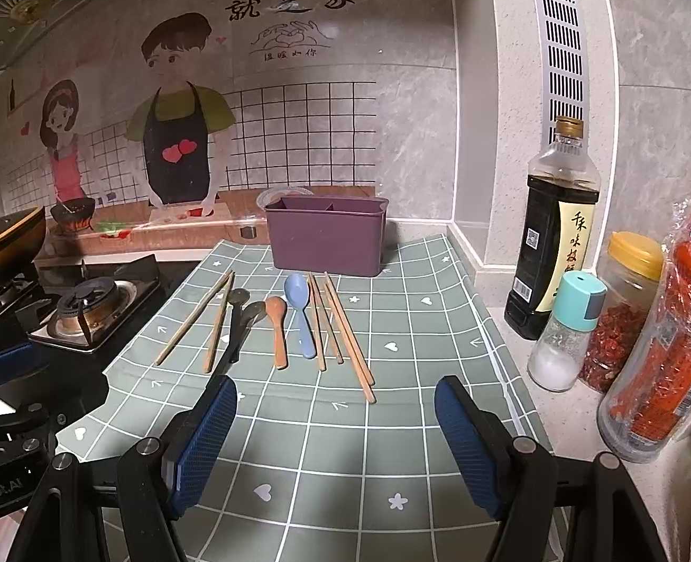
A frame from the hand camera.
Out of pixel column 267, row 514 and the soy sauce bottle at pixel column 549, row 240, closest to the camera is pixel column 267, row 514.
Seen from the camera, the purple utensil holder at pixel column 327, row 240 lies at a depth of 0.491 m.
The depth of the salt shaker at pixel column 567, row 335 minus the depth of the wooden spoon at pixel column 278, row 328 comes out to -0.132 m.
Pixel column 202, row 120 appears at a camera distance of 0.526 m.
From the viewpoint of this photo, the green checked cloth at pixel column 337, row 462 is 0.225 m away.
